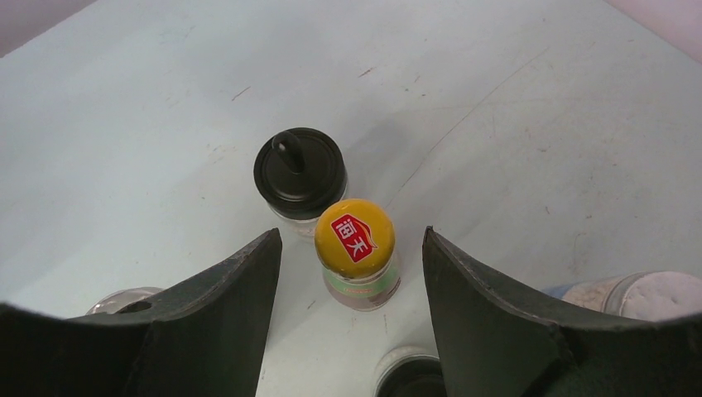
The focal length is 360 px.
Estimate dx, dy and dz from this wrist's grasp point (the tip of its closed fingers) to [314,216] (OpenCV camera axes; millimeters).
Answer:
(-26, -5, 95)

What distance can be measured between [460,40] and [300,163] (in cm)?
27.7

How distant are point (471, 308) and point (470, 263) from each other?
0.72 inches

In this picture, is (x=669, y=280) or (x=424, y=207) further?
(x=424, y=207)

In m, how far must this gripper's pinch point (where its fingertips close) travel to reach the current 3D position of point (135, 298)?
0.12

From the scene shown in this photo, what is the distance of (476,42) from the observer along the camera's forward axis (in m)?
0.40

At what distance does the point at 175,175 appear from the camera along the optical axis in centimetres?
36.5

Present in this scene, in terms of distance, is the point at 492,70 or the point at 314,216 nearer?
the point at 314,216

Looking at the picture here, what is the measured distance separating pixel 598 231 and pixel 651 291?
17.6 cm

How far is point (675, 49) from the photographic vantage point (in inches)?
14.93

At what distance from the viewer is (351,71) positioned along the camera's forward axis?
0.39 meters

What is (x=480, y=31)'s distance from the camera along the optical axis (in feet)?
1.31

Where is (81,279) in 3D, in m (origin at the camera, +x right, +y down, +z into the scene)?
(-0.259, 0.078, 0.336)

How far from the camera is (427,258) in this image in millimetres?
141

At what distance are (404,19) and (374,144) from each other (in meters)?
0.17

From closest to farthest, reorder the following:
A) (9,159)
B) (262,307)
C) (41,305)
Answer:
1. (262,307)
2. (41,305)
3. (9,159)

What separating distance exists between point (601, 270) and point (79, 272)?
0.48 m

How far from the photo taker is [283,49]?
0.41 m

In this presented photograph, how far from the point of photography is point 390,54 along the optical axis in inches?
15.65

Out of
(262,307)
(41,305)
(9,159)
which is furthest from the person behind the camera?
(9,159)

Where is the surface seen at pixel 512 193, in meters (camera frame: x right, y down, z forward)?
(0.151, -0.005, 0.339)

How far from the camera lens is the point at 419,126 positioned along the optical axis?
1.204 ft

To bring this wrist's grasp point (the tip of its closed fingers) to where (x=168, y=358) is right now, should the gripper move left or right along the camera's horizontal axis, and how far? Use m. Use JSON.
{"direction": "left", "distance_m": 0.029}

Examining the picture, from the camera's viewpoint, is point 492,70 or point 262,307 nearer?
point 262,307

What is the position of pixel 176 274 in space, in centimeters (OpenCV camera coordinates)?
(-16.6, 7.1, 33.3)

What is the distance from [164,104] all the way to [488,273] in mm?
405

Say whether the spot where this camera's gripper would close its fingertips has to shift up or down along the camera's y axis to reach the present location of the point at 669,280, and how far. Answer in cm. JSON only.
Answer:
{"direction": "down", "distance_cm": 2.2}
